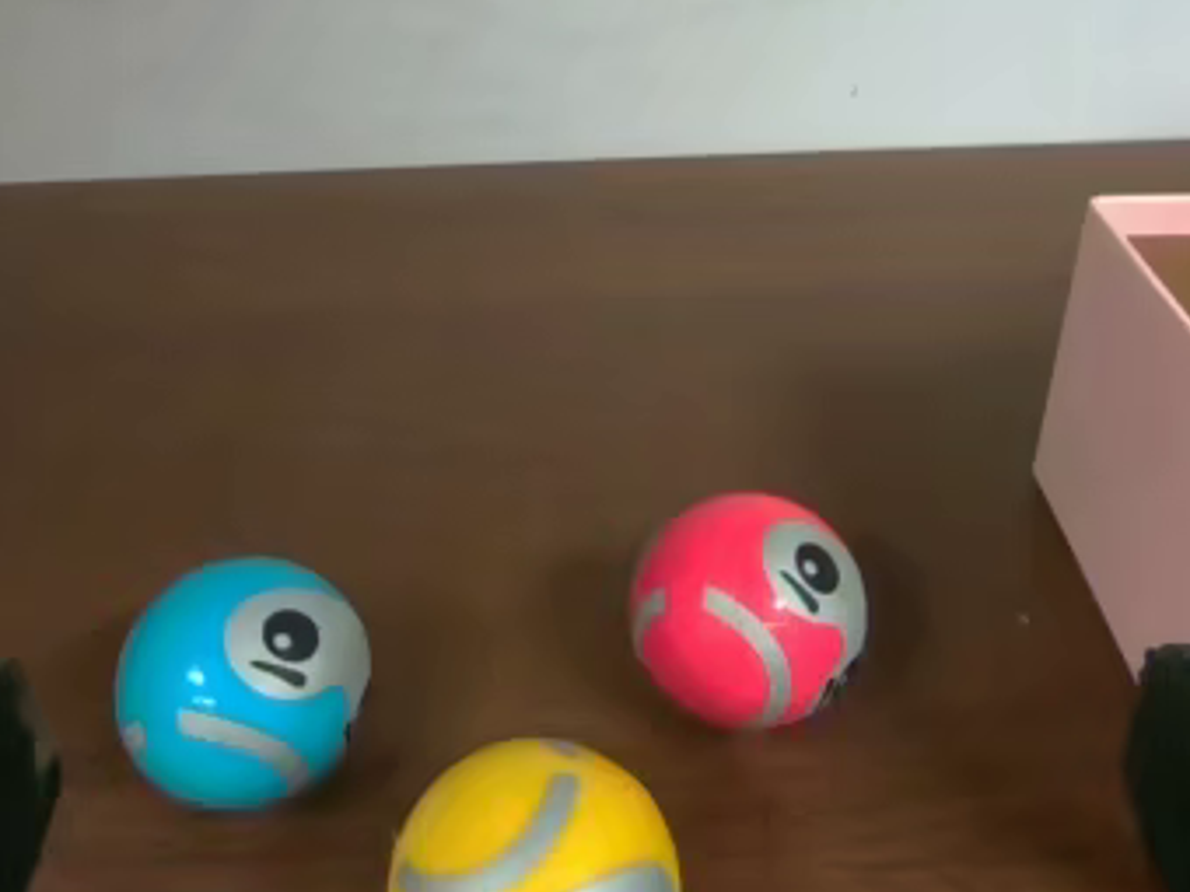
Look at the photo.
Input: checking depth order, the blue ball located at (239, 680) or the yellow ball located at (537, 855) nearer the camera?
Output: yellow ball
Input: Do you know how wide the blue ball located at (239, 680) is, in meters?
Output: 0.055
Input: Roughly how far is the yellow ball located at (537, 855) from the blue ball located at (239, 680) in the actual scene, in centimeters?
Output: 8.2
